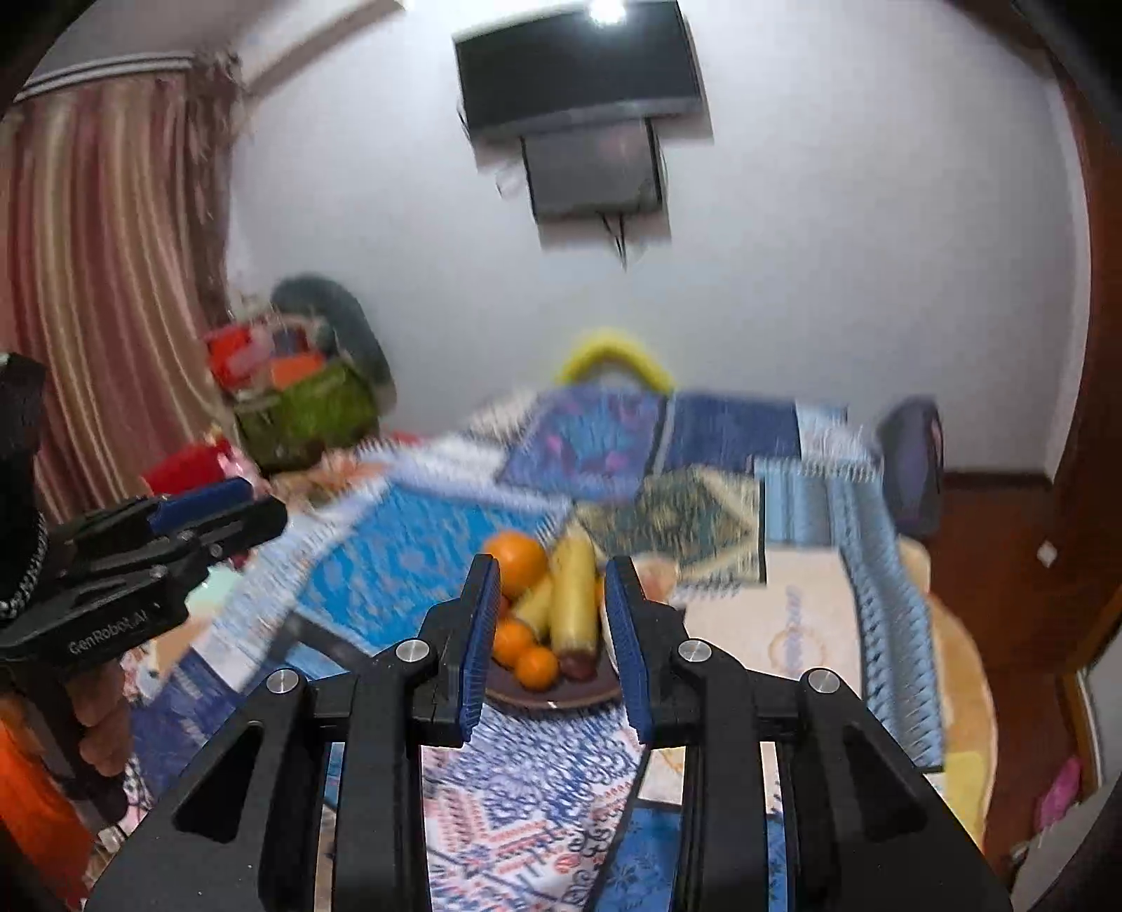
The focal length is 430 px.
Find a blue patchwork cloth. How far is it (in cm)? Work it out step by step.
Position in the image: (590, 441)
Opposite edges: (528, 428), (653, 453)
Apparent size = √((653 − 528)² + (453 − 428)²) = 127 px
Actual size ≈ 19.0 cm
Depth = focal length × actual size ÷ apparent size = 430 × 19.0 ÷ 127 = 64.3 cm
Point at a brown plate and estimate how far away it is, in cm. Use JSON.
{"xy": [566, 694], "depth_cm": 28.6}
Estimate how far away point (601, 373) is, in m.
1.418
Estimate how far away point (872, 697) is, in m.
0.235
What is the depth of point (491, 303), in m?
1.420
